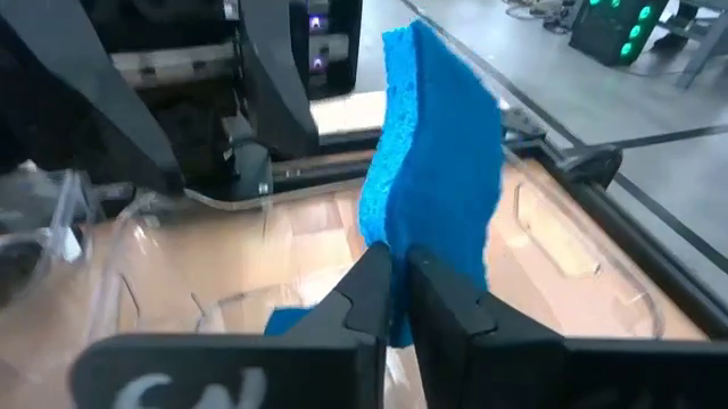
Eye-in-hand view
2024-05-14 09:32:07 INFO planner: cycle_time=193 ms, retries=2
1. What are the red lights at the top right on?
The lights at the top right are green, not red, and they're on a dark box.
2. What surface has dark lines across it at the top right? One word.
Floor
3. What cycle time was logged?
193 ms
4. What's the z-distance of the spot near (x=438, y=149) from the camera?
11.1 centimetres
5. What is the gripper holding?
A soft blue spongy item
